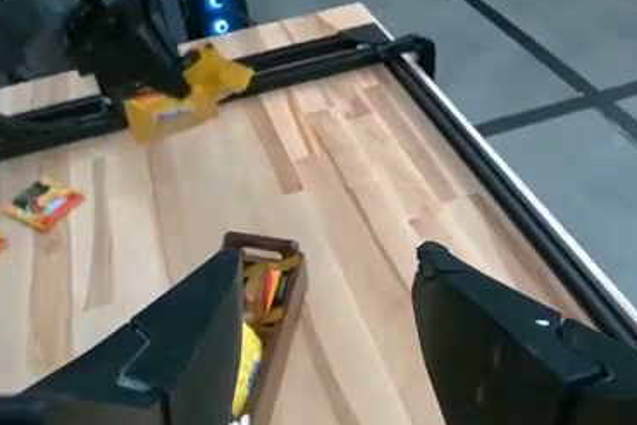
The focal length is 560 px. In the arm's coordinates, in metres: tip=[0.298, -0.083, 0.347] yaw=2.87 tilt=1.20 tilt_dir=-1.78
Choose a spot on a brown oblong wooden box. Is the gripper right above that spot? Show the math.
Brown oblong wooden box: pixel (281, 248)
Spot straight below the gripper: below the picture
Offset right in the picture: about -0.055 m
Offset up in the picture: about 0.269 m
Picture right, in the arm's axes = (cos(yaw), sin(yaw)) = (cos(2.87), sin(2.87)) = (-0.963, 0.268)
Picture up, in the arm's axes = (-sin(yaw), cos(yaw)) = (-0.268, -0.963)
Move = offset right * picture right + offset up * picture up = -0.055 * (-0.963, 0.268) + 0.269 * (-0.268, -0.963) = (-0.019, -0.274) m
Goal = tip + move = (0.298, -0.083) + (-0.019, -0.274) = (0.279, -0.357) m
Distance to move = sqrt((-0.019)^2 + (-0.274)^2) = 0.275 m
Lined up (within 0.02 m)? 0.275 >= 0.02, so no
